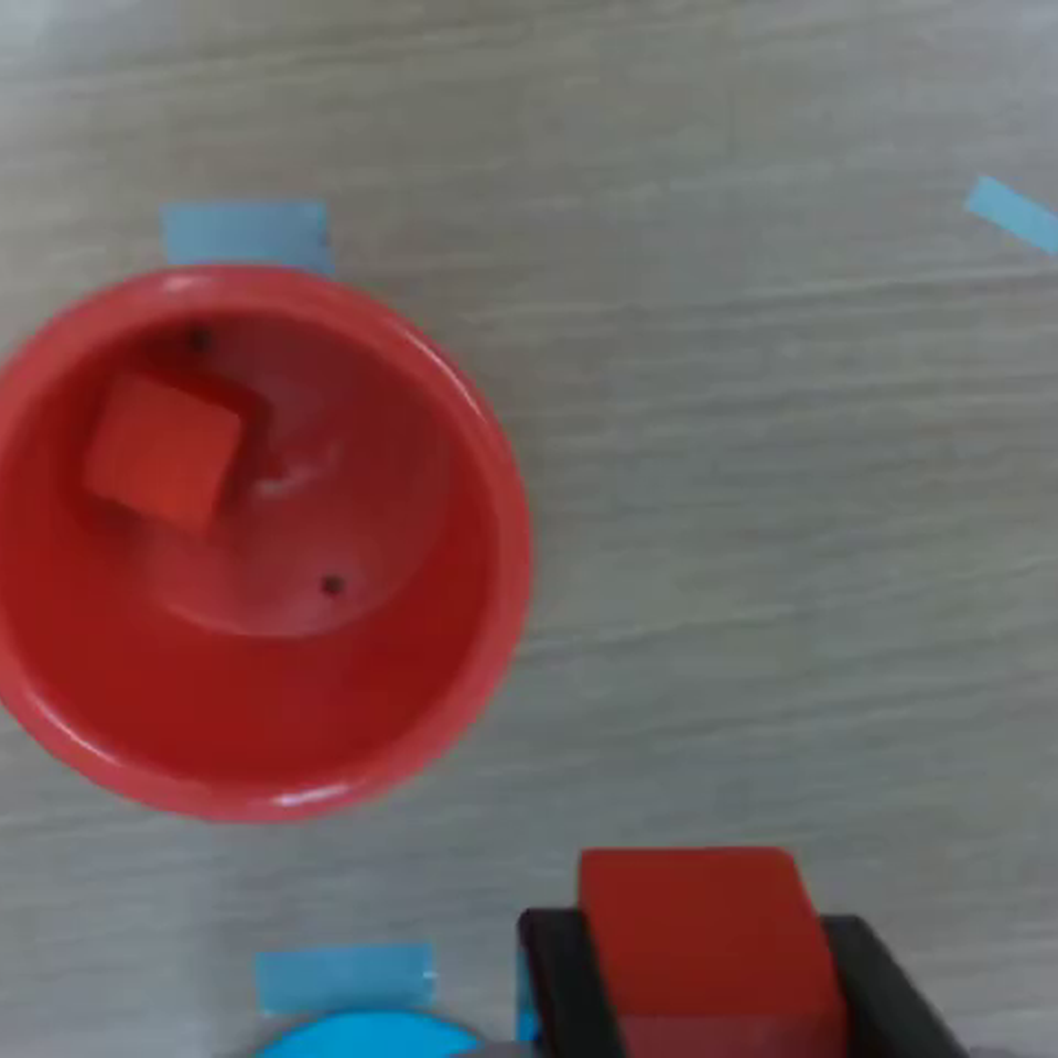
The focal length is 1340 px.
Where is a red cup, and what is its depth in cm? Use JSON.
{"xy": [239, 530], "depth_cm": 28.9}
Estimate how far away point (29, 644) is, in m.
0.23
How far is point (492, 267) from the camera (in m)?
0.28
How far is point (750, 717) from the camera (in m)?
0.32
